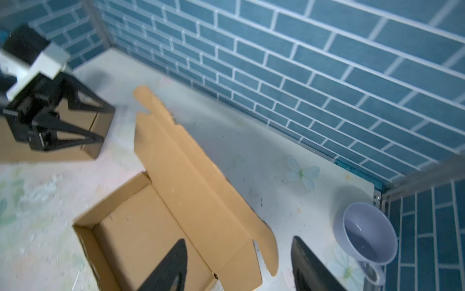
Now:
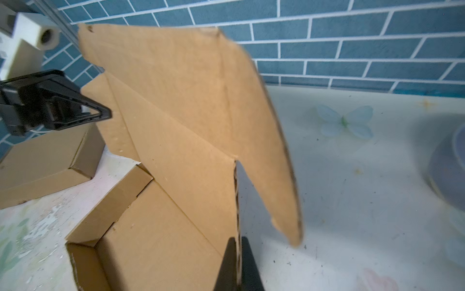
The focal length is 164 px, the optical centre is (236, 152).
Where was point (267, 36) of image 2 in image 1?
[269, 95]
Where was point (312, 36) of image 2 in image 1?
[297, 109]
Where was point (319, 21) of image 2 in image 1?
[304, 104]
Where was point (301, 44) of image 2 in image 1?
[289, 110]
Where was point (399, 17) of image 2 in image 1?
[346, 125]
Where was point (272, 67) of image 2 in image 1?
[266, 112]
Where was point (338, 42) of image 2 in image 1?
[312, 120]
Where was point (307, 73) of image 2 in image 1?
[288, 127]
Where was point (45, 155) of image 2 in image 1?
hidden
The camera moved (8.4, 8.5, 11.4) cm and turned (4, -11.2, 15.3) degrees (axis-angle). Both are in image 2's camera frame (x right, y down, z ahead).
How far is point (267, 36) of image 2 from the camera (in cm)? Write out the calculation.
Match in image 1: (269, 95)
Lens distortion: small, but non-square pixels can throw off triangulation
Estimated depth ~ 37.9 cm
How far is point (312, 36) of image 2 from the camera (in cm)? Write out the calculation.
Match in image 1: (297, 109)
Lens distortion: small, but non-square pixels can throw off triangulation
Estimated depth ~ 34.6 cm
